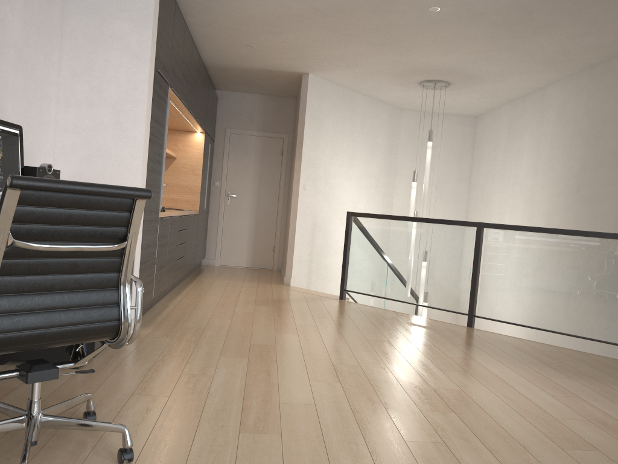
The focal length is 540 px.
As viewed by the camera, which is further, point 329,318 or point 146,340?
point 329,318

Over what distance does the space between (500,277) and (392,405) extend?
2586 millimetres

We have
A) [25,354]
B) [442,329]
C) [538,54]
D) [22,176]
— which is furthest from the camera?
[538,54]

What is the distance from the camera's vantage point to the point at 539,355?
164 inches

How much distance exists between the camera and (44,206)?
1.64m

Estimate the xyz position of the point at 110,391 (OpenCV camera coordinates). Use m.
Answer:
(-0.97, 0.78, 2.63)

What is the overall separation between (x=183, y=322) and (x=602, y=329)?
340cm

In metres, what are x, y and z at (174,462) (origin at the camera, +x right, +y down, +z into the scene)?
(-0.50, 0.85, 1.97)

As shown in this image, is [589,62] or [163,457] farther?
[589,62]

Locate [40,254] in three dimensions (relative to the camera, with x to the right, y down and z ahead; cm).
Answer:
(-85, 7, 169)

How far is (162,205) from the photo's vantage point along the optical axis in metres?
7.03

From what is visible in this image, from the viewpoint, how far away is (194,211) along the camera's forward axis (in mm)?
6654

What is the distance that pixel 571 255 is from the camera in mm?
4540

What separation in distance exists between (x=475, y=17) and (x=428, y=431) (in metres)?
3.48

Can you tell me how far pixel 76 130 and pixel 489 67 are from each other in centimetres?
432

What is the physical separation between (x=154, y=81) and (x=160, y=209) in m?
1.16

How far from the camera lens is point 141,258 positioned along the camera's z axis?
13.0 feet

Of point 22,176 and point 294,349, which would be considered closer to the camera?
point 22,176

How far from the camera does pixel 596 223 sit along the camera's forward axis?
5227 millimetres

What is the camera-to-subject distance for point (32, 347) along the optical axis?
1.73 metres

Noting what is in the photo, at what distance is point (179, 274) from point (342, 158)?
2863mm

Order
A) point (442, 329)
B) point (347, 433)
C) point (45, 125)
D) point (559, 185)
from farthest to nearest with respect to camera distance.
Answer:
point (559, 185), point (442, 329), point (45, 125), point (347, 433)

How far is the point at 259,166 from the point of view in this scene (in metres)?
8.32
